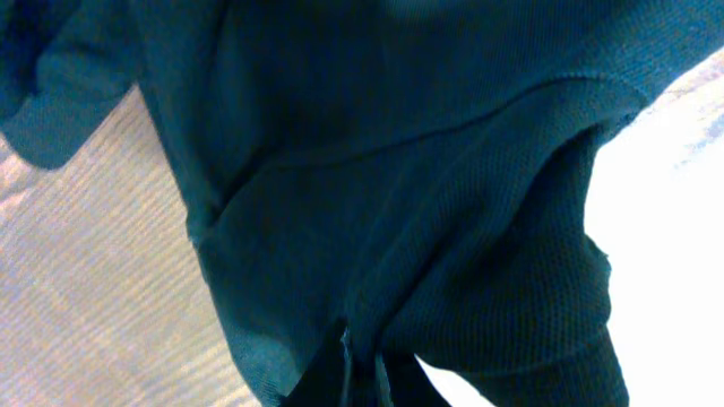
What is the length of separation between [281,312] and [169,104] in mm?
110

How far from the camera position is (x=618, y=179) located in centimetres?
15.3

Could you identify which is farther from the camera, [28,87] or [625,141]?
[28,87]

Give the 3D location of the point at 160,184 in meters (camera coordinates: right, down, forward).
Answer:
(-0.106, -0.010, 0.189)

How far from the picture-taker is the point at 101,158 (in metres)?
0.191

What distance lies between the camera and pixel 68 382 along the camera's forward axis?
0.757 feet

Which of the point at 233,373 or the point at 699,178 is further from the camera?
the point at 233,373

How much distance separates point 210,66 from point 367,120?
0.250ft

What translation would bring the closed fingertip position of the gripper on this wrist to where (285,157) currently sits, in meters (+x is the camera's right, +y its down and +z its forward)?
(-0.036, -0.055, 0.076)

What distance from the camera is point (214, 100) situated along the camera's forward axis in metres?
0.170

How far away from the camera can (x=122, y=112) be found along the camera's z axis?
0.600 feet

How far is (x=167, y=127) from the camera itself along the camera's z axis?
0.569 feet

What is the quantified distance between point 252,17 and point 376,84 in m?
0.060

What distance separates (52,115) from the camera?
0.585ft

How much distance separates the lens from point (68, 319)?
0.219 m

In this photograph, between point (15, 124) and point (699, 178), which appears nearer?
point (699, 178)

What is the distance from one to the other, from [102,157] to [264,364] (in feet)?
0.446

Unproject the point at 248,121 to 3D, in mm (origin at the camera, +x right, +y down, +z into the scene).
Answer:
(-54, -38, 169)

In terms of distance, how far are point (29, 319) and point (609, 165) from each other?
0.328m

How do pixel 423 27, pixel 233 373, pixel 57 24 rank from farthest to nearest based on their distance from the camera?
1. pixel 233 373
2. pixel 57 24
3. pixel 423 27

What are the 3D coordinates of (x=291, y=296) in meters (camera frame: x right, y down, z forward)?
(-0.034, 0.042, 0.168)

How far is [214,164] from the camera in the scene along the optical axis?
0.578 feet

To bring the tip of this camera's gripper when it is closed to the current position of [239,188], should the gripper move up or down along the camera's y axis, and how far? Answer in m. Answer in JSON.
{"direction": "up", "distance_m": 0.041}

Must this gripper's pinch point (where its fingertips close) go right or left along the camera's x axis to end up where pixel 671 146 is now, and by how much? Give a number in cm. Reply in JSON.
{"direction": "right", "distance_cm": 12.5}

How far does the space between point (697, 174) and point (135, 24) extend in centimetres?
24.7

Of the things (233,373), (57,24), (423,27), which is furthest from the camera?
(233,373)

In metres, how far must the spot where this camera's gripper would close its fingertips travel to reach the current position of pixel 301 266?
0.078
